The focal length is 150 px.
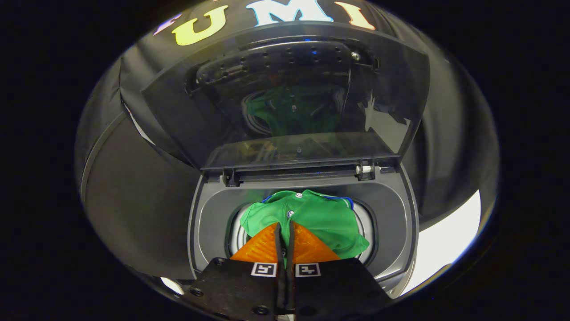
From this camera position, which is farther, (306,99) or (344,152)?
(344,152)

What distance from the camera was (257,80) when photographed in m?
0.118

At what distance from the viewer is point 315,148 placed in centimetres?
20.6

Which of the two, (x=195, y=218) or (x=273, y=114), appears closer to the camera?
(x=273, y=114)

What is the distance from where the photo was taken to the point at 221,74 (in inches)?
4.21

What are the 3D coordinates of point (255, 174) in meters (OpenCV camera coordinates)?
(-0.061, 0.016, 0.259)

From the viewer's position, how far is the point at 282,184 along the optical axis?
0.243 meters

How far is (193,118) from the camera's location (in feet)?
0.517

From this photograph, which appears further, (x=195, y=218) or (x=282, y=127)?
(x=195, y=218)

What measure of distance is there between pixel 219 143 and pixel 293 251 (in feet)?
0.633

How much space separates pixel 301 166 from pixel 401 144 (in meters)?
0.171

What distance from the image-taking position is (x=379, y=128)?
0.528 feet

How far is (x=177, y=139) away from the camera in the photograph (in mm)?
188

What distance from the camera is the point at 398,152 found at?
0.189m

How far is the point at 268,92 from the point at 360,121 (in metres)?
0.114

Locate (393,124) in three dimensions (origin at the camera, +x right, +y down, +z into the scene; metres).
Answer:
(0.140, -0.065, 0.151)

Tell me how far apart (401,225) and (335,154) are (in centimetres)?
16.9
